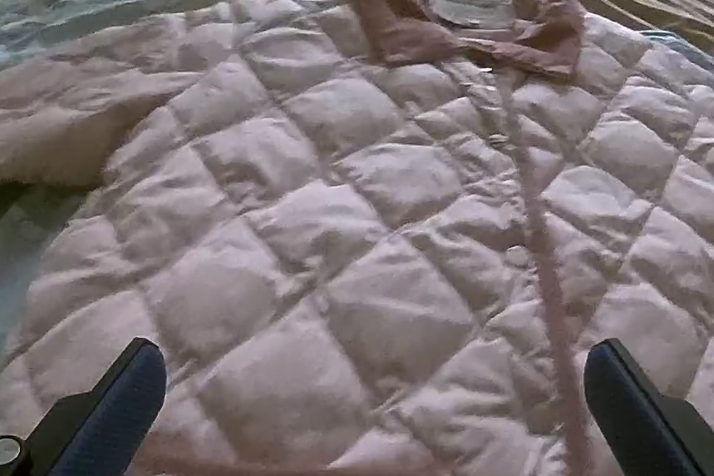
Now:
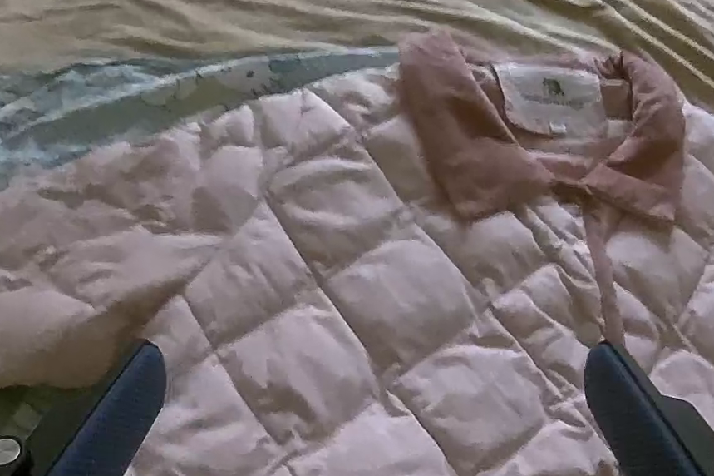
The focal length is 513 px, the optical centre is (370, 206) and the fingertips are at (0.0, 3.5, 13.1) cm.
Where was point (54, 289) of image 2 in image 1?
[59, 108]
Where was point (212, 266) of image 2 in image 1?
[193, 88]
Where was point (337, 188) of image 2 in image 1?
[293, 44]
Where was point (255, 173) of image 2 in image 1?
[229, 36]
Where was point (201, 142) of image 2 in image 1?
[186, 22]
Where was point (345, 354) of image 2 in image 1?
[295, 144]
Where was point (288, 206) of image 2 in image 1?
[255, 55]
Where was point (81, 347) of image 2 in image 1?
[79, 141]
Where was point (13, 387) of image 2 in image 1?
[13, 183]
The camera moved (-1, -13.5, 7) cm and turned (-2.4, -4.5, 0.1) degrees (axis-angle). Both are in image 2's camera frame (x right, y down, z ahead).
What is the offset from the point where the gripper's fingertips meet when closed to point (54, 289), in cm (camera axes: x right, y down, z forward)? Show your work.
In image 1: (59, 108)
Lens distortion: too large to triangulate
Estimated depth ≈ 26.5 cm
Right of the camera ≈ -19.2 cm
Down from the camera ≈ 5.0 cm
Offset = (right, down, depth) - fingertips = (-19.2, 5.0, 26.5) - (0.0, 3.5, 13.1) = (-19.2, 1.5, 13.4) cm
Would the fingertips close on that exact spot? no
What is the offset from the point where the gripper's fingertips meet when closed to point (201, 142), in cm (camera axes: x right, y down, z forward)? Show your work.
In image 1: (186, 22)
Lens distortion: too large to triangulate
Estimated depth ≈ 34.9 cm
Right of the camera ≈ -12.0 cm
Down from the camera ≈ -4.5 cm
Offset = (right, down, depth) - fingertips = (-12.0, -4.5, 34.9) - (0.0, 3.5, 13.1) = (-12.0, -8.0, 21.8) cm
Would the fingertips close on that exact spot? no
